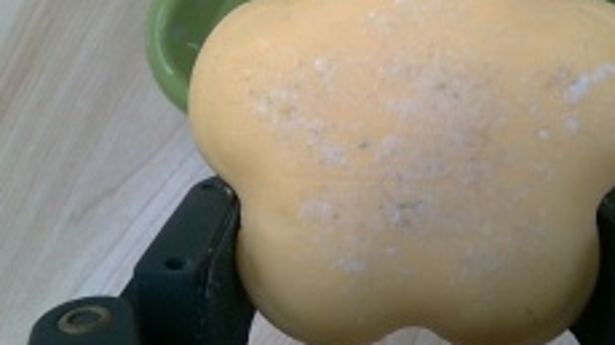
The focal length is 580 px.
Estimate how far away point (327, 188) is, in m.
0.064
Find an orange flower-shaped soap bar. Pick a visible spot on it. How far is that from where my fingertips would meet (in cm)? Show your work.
Where the fingertips would meet: at (399, 216), depth ≈ 11.2 cm
Orange flower-shaped soap bar: at (429, 100), depth ≈ 6.1 cm
Forward = object depth − fingertip depth = 6.1 − 11.2 = -5.1 cm
Right of the fingertips ≈ -0.1 cm
Down from the fingertips ≈ -1.3 cm
Straight-line distance = √(forward² + right² + down²) = √((-5.1)² + (-0.1)² + (-1.3)²) = 5.3 cm
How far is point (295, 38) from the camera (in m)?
0.063
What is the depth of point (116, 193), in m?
0.187
